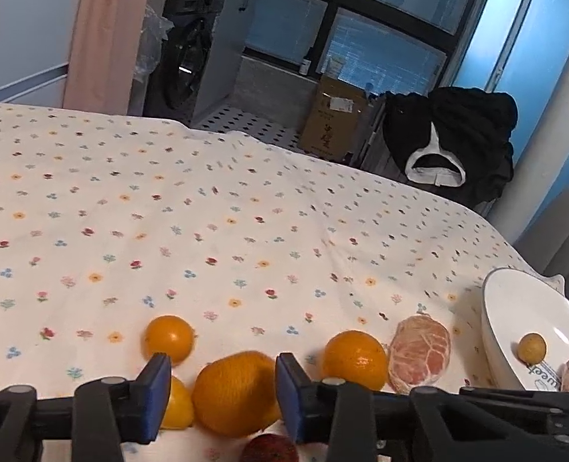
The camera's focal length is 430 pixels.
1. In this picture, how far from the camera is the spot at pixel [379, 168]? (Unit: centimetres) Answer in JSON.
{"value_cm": 125.7}
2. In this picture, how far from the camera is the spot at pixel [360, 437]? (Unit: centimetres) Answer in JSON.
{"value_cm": 7.7}
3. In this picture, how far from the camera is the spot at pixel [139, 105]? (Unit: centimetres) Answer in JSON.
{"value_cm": 149.4}
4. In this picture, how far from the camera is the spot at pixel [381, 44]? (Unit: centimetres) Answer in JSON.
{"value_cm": 254.6}
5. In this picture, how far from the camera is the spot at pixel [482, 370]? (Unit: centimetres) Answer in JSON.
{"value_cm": 28.5}
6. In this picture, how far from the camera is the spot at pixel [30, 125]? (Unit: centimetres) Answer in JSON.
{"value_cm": 35.0}
